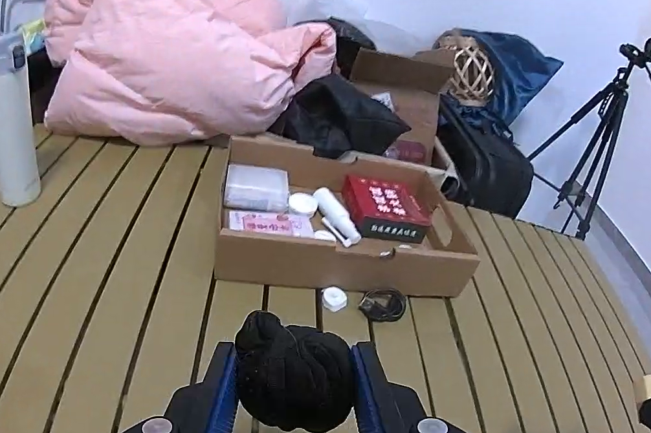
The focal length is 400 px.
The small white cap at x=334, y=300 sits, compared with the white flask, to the right in the photo.
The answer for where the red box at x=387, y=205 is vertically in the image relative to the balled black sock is up.
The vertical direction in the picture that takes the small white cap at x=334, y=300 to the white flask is up.
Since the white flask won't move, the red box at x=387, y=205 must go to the left in the image to meet it.
